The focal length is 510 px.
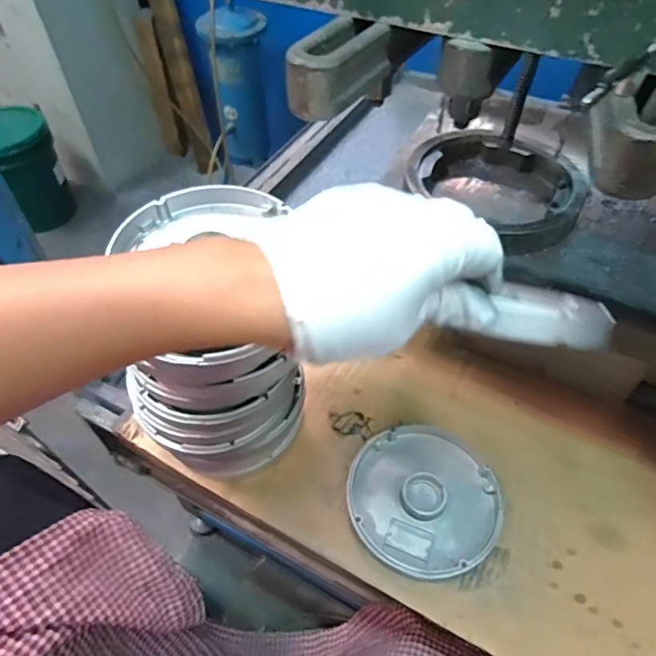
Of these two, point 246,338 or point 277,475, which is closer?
point 246,338

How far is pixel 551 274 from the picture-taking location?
1.427 feet

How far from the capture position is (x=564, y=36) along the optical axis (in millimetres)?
226

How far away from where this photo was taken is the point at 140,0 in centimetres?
179.2

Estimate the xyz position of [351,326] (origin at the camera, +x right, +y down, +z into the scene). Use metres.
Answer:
(0.010, 0.000, 0.213)

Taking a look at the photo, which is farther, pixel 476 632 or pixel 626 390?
pixel 626 390

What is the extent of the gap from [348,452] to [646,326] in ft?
0.950

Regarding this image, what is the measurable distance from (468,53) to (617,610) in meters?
0.452

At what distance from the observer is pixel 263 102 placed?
1.750m

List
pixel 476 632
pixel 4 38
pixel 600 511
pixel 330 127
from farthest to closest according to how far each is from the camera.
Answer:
pixel 4 38 → pixel 330 127 → pixel 600 511 → pixel 476 632

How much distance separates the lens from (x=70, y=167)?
6.372 ft

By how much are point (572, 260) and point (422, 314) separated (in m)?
0.277

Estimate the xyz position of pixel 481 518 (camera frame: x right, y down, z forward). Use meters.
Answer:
(0.142, 0.176, 0.474)

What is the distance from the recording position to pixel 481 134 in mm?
535

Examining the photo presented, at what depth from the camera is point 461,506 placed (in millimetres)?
482

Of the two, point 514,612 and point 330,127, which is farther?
point 330,127

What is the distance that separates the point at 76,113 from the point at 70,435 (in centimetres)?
133.8

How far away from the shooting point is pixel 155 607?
50.4cm

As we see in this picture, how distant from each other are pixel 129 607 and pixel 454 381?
39.6 centimetres

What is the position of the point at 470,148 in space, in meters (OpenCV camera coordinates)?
(0.151, -0.192, 0.547)

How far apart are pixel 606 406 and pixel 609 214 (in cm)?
19.5

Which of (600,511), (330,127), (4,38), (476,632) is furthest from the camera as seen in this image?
(4,38)

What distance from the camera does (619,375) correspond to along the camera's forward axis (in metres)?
0.522
